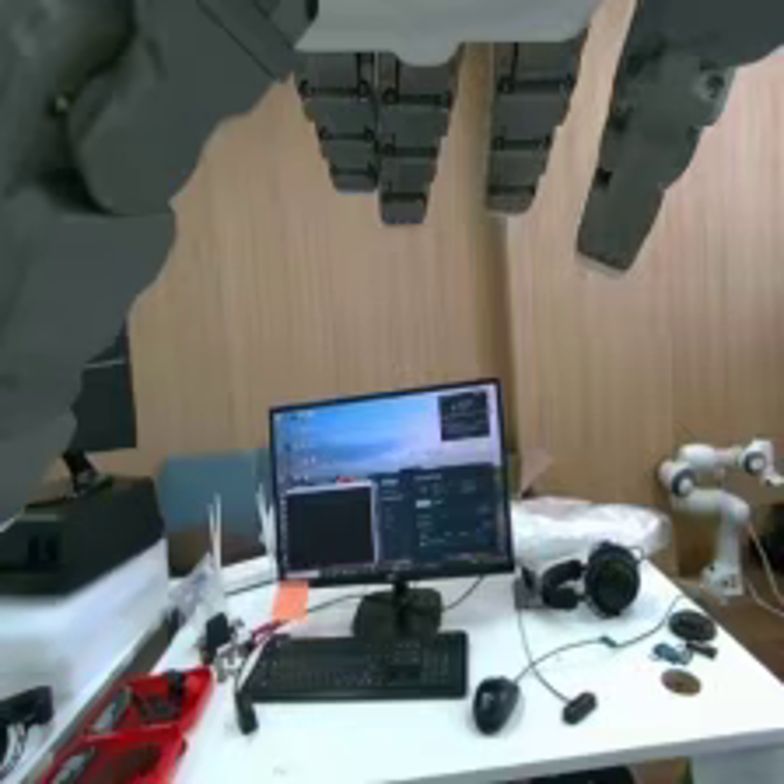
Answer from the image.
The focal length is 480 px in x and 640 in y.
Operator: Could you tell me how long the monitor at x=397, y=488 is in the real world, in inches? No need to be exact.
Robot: About 21 inches, I think.
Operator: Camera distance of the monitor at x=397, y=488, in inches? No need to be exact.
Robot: 43 inches.
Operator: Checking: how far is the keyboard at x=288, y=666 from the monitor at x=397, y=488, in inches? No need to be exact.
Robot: Around 14 inches, point to point.
